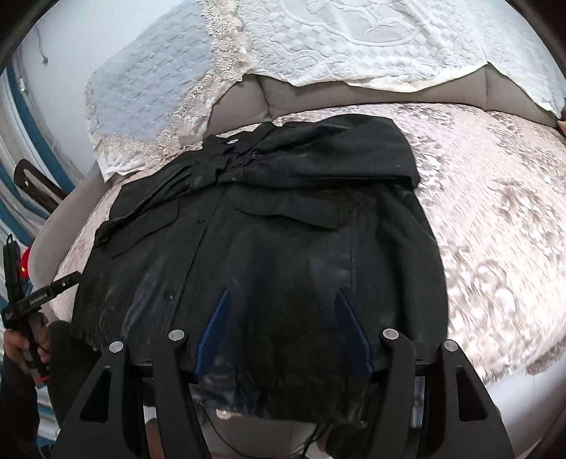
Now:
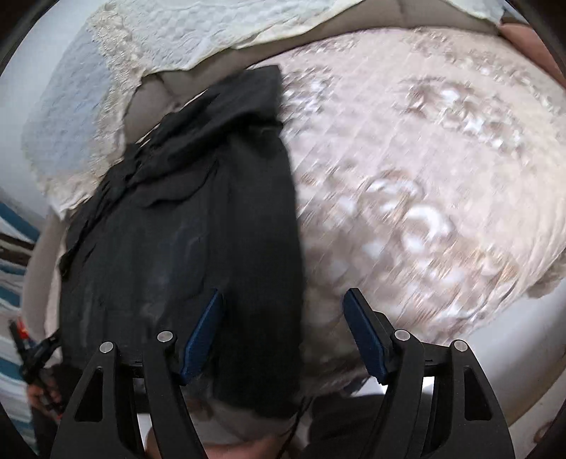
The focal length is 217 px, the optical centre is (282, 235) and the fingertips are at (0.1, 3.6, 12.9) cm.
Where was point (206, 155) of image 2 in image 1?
[341, 189]
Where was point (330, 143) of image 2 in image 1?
[454, 225]
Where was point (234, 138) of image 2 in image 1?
[383, 191]
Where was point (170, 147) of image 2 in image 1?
[291, 164]
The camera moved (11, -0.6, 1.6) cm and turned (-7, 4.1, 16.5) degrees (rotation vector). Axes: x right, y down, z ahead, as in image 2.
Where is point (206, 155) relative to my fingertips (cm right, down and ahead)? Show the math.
Same point in image 1: (341, 189)
Lens distortion: too large to triangulate
Depth ≈ 20.5 cm
Right of the camera ≈ -7.9 cm
Down from the camera ≈ -8.3 cm
Offset = (right, down, depth) - fingertips = (-7.9, -8.3, 20.5) - (0.1, 3.6, 12.9) = (-8.0, -11.9, 7.6) cm
Between the fingers? no
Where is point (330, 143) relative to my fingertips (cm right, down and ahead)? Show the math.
Same point in image 1: (454, 225)
Lens distortion: too large to triangulate
Depth ≈ 15.7 cm
Right of the camera ≈ 3.8 cm
Down from the camera ≈ -7.3 cm
Offset = (right, down, depth) - fingertips = (3.8, -7.3, 15.7) - (0.1, 3.6, 12.9) = (3.7, -10.9, 2.8) cm
Between the fingers? no
